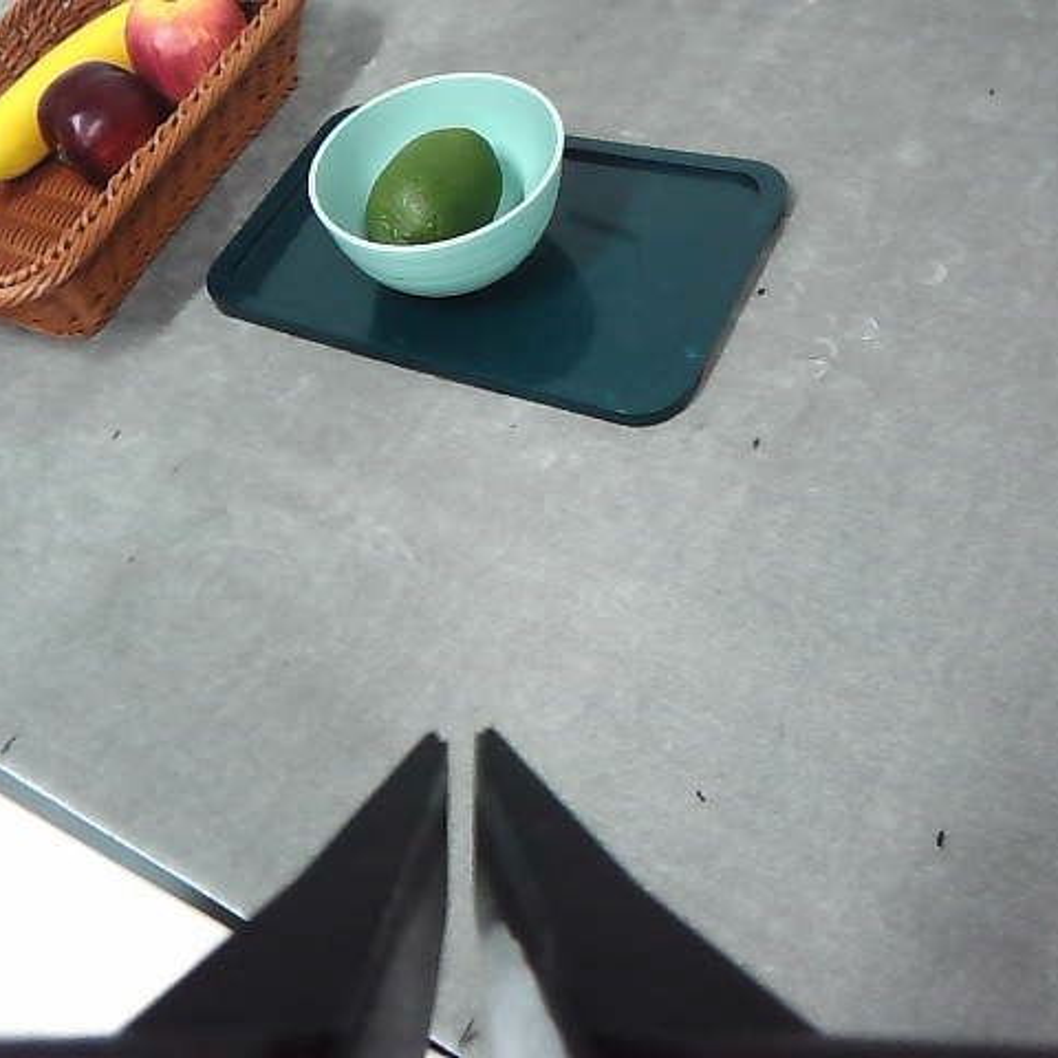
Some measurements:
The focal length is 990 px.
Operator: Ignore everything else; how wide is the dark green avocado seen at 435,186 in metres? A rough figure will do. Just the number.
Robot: 0.06
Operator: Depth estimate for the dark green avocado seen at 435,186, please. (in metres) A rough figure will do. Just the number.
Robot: 0.45
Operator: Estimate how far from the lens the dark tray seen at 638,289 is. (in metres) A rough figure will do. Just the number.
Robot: 0.46
